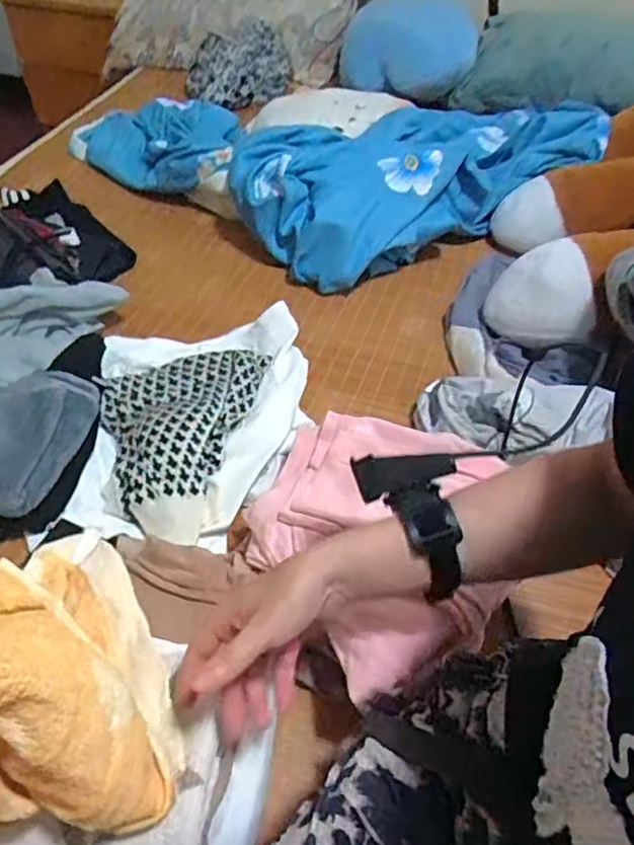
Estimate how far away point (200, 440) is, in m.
0.718
